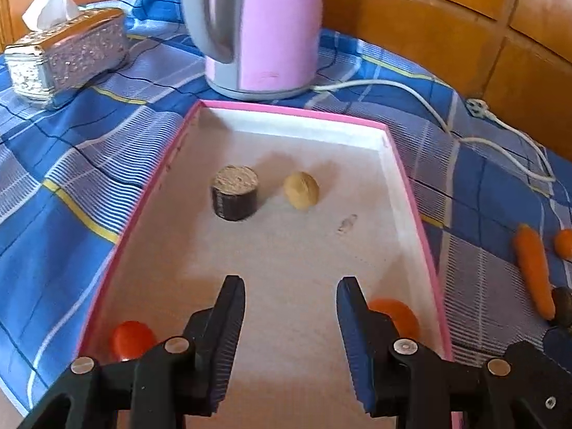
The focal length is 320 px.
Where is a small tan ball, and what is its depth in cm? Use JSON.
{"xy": [301, 189], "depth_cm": 22.9}
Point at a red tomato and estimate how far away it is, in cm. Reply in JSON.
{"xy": [131, 339], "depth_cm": 13.6}
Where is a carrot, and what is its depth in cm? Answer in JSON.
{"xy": [530, 250], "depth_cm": 22.5}
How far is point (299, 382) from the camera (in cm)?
15.1
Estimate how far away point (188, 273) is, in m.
0.190
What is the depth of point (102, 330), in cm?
14.0
